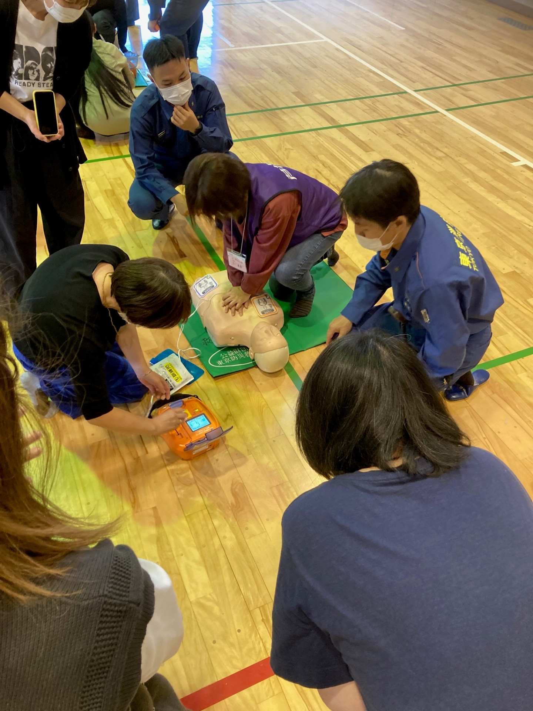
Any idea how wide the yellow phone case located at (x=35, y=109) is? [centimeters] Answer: 8.2
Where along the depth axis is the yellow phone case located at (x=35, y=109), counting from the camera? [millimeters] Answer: 2217
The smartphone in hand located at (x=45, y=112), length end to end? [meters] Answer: 0.162
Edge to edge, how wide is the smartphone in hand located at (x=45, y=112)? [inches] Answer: 3.0
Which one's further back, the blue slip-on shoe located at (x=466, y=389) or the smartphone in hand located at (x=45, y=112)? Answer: blue slip-on shoe
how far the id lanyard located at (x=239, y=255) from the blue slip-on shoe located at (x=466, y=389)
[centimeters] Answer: 107.4
